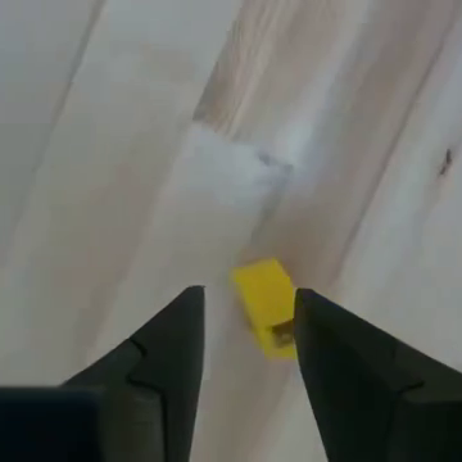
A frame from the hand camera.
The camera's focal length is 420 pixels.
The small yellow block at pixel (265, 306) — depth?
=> 14.7 cm
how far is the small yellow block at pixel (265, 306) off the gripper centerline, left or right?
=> 0.8 cm to the right
